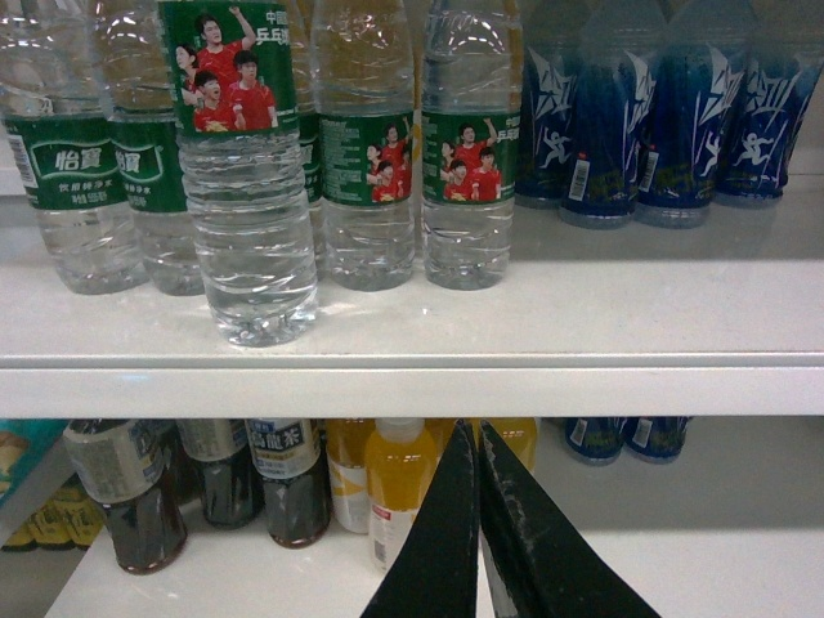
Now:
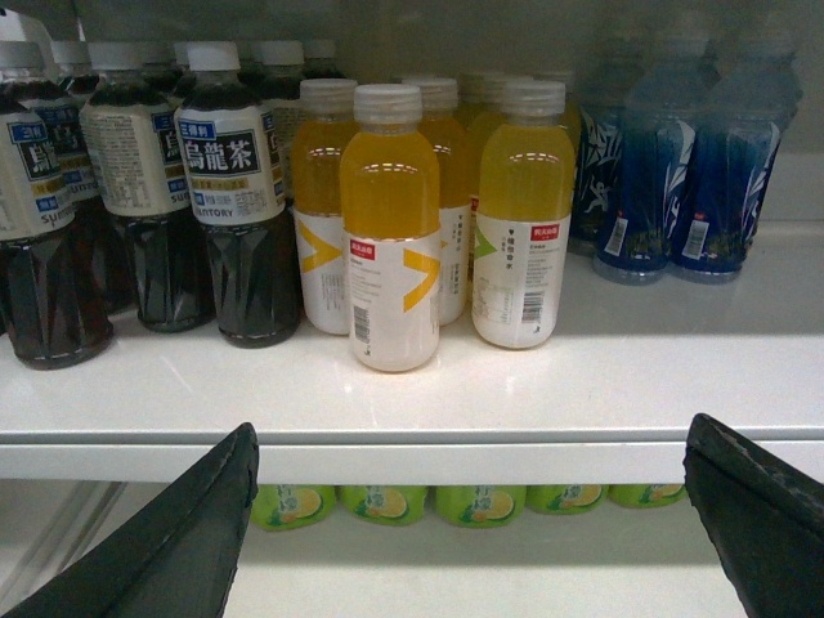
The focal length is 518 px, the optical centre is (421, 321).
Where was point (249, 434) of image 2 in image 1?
on the gripper
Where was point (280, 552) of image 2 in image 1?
out of view
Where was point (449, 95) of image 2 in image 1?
hidden
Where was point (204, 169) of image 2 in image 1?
[265, 447]
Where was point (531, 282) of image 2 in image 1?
hidden
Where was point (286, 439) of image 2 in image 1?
out of view
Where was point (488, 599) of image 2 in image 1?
out of view
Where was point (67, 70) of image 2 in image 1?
hidden
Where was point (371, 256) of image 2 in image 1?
[386, 517]
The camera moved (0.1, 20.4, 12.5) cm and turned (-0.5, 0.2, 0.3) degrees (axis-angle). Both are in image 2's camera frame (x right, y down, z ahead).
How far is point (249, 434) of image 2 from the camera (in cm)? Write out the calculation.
In image 1: it moves with the camera, so can't triangulate
Depth by eye ≈ 9.5 cm
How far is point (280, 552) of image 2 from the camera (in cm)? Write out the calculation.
In image 1: out of view, so can't triangulate
Depth by eye ≈ 53.2 cm
